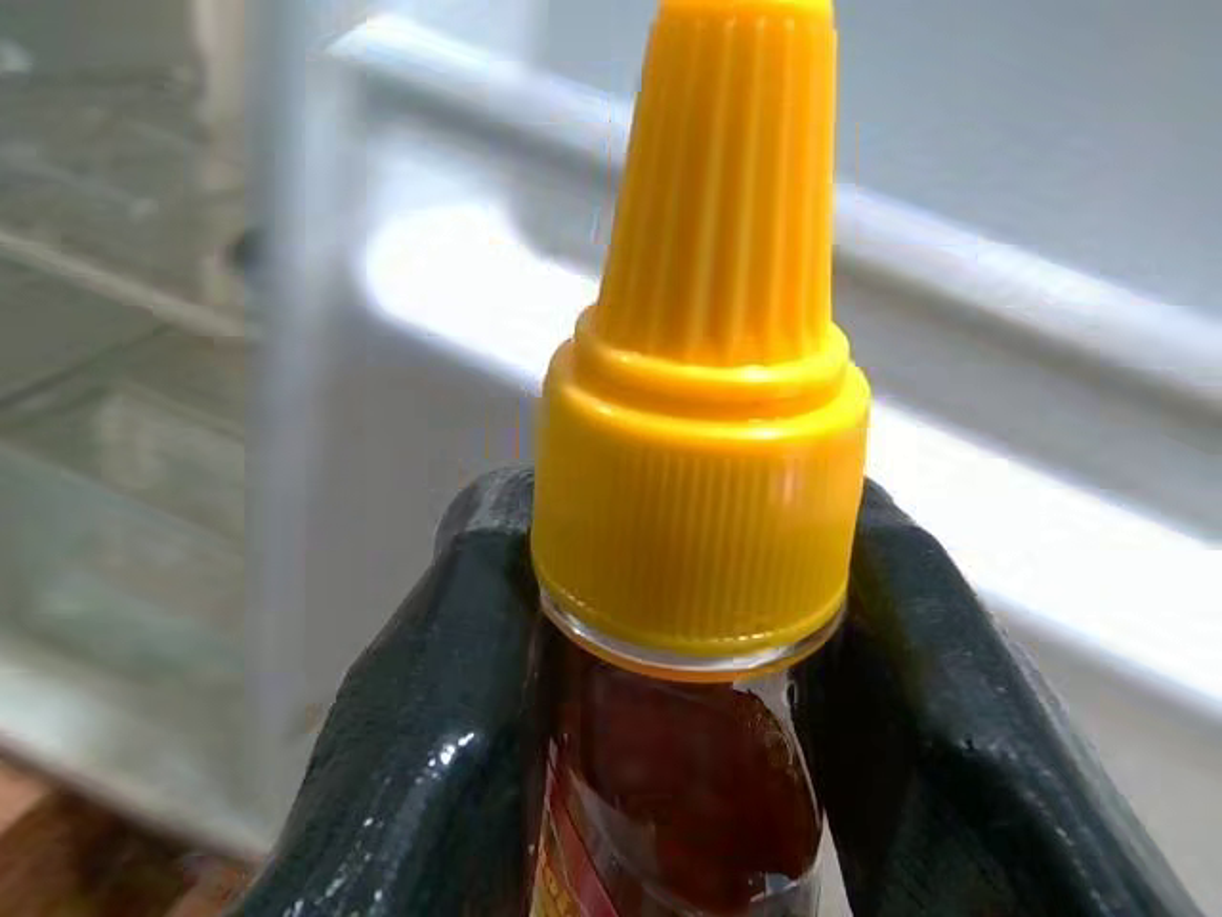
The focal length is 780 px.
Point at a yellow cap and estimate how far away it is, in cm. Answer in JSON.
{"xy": [701, 425], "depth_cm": 5.6}
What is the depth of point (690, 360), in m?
0.056
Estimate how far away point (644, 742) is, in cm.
6.5
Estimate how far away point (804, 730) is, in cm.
7.1
